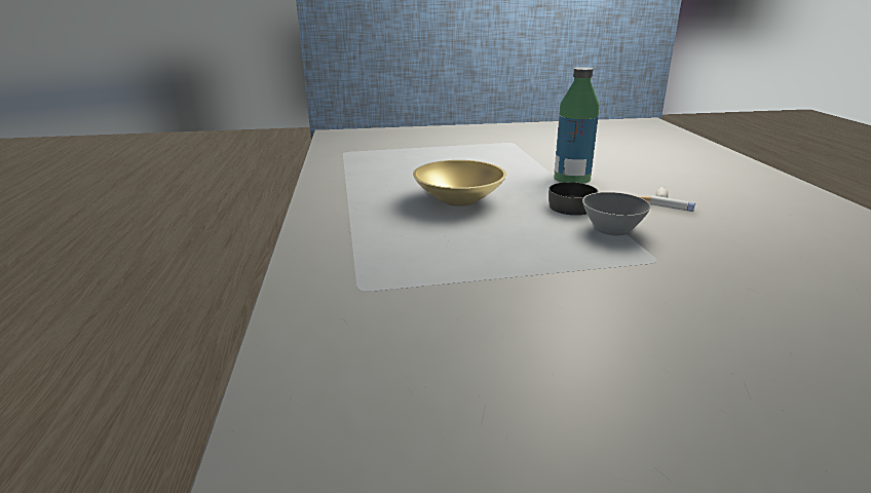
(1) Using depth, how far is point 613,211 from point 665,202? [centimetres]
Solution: Approximately 10.3 cm
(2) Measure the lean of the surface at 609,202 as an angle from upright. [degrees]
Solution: Approximately 28 deg
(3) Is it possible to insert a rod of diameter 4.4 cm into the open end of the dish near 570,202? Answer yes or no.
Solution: Yes
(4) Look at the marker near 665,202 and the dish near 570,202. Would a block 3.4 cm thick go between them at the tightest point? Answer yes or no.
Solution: Yes
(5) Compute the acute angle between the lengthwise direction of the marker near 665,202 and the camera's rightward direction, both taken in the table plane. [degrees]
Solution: Approximately 32 deg
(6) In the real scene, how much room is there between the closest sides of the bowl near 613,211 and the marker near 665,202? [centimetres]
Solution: Approximately 8.1 cm
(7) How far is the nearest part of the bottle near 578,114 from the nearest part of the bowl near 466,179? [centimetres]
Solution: Approximately 12.2 cm
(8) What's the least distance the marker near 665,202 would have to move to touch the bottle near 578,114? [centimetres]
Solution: Approximately 9.6 cm
